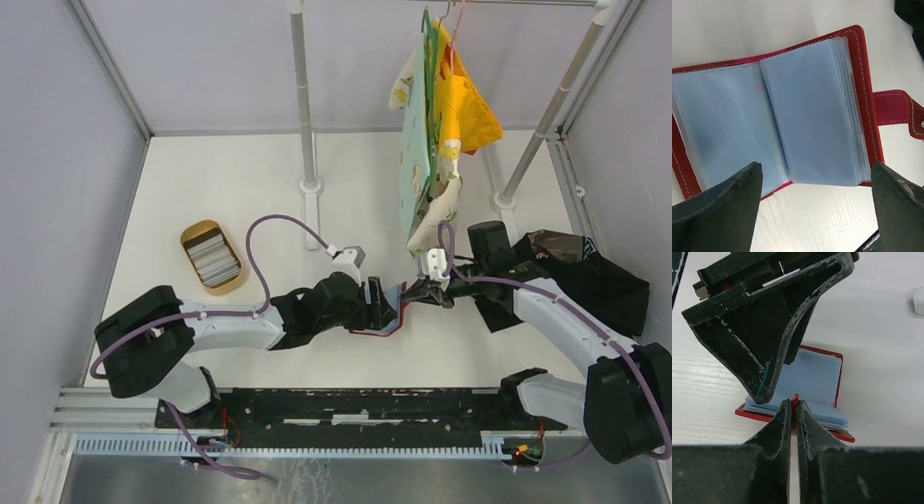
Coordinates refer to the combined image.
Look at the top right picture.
Query: how much left or right till im lined up with the card holder at 764,121
(A) 3.8 centimeters to the right (B) 3.8 centimeters to the left
Result: (B)
Query: How far must the jaws travel forward to reach the level of the card holder at 764,121?
(A) 4.4 centimeters (B) 7.2 centimeters
Result: (A)
